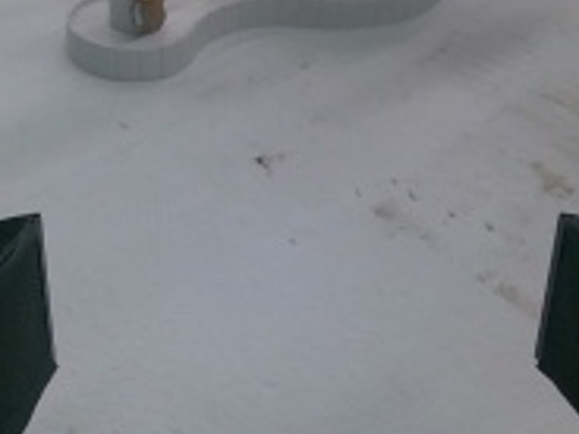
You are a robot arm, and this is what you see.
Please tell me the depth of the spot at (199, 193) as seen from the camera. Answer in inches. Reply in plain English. The estimated depth of the spot at (199, 193) from the camera is 9.9 in.
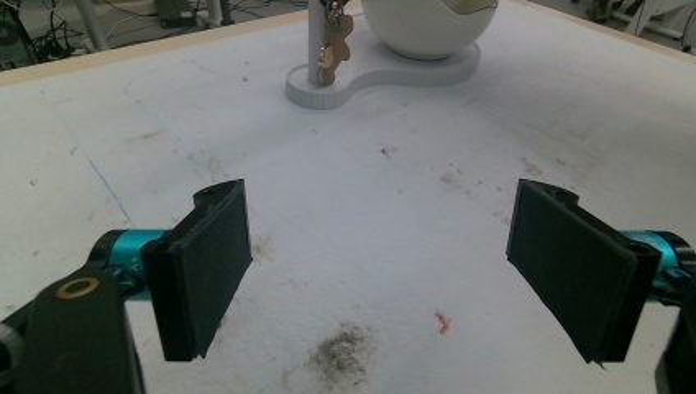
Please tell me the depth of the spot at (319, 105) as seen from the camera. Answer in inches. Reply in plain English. The estimated depth of the spot at (319, 105) from the camera is 12.2 in.
